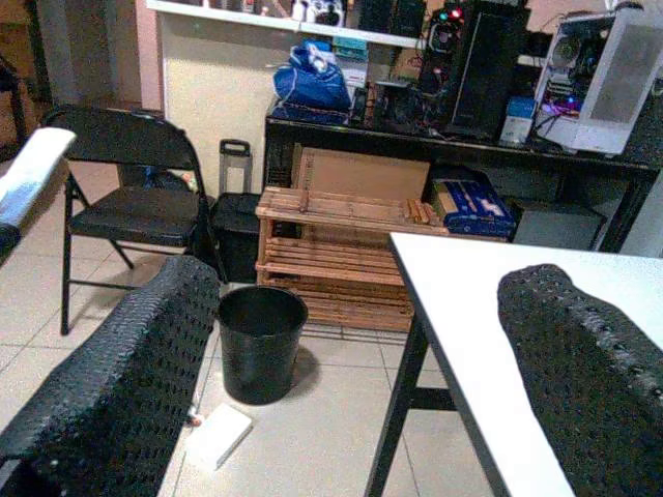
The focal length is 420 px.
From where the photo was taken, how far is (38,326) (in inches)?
50.71

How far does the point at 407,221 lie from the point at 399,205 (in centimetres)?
13.9

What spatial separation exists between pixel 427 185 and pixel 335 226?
534 millimetres

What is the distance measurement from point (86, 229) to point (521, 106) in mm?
1488

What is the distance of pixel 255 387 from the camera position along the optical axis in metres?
1.107

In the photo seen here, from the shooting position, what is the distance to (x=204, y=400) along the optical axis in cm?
113.5

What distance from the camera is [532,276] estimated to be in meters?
0.095

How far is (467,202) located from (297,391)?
887mm

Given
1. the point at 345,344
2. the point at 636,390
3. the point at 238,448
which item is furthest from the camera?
the point at 345,344

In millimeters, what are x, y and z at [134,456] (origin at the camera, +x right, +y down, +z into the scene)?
(-30, 34, 66)

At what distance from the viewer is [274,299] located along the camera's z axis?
4.090ft

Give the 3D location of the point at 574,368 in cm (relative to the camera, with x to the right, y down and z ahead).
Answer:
(4.4, 2.3, 7.5)

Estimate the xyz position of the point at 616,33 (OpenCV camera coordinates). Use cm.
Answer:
(92.8, -66.1, 134.7)

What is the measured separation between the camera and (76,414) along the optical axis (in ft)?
0.192

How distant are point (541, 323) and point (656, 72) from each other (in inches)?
70.18

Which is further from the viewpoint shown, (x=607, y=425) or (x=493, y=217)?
(x=493, y=217)

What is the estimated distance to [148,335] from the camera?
70 mm

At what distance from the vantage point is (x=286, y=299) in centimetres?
122.9

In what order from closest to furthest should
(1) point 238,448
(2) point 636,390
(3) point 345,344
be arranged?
(2) point 636,390
(1) point 238,448
(3) point 345,344

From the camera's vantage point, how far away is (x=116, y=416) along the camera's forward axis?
61 mm

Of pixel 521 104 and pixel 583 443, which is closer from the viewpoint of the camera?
pixel 583 443

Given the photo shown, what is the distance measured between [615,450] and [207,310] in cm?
8.2

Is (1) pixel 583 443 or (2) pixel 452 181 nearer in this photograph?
(1) pixel 583 443
